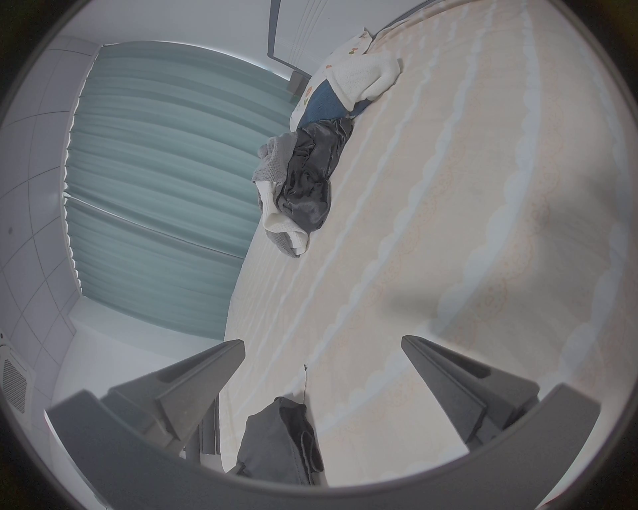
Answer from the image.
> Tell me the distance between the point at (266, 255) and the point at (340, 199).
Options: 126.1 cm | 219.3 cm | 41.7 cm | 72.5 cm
41.7 cm
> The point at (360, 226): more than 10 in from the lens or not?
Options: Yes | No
No
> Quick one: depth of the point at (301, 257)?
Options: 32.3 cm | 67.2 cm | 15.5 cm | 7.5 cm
32.3 cm
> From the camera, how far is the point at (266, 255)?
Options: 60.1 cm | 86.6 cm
60.1 cm
